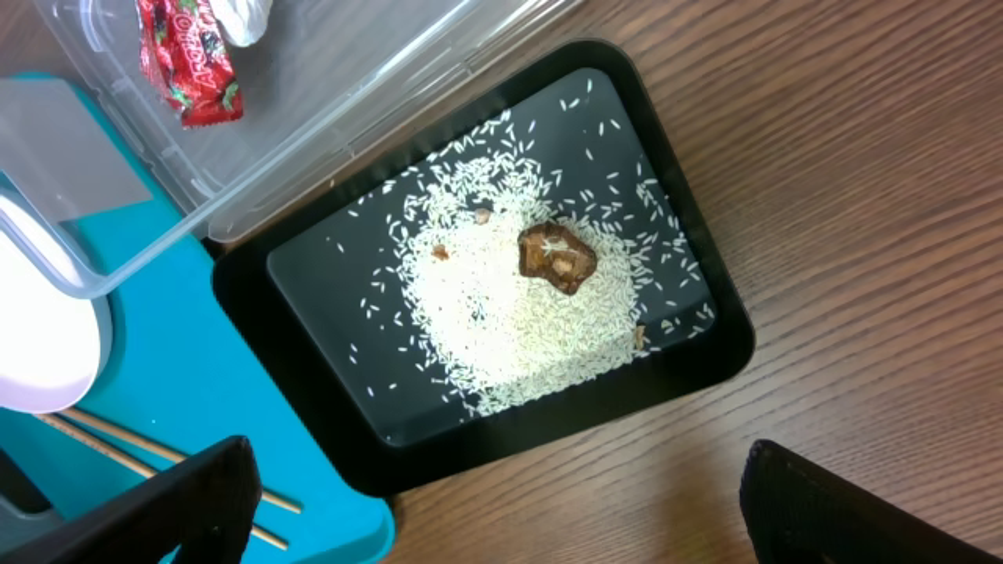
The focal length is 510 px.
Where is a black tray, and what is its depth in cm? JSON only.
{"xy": [387, 461], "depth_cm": 36.2}
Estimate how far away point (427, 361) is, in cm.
34.0
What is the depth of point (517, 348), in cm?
32.3
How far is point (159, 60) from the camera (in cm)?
24.7
